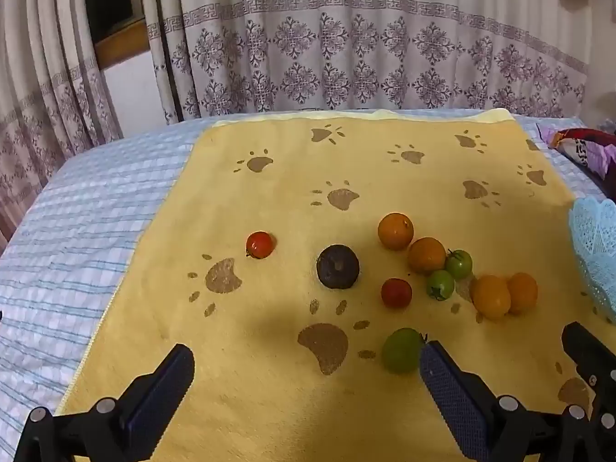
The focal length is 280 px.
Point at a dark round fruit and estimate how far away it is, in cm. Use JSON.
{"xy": [338, 267], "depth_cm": 24.7}
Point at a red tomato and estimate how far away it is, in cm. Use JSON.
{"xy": [259, 244], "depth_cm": 27.4}
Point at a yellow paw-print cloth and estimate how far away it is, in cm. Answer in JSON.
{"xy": [280, 455], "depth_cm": 16.4}
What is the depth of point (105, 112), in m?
0.714
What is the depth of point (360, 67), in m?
0.693
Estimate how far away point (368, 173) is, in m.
0.372
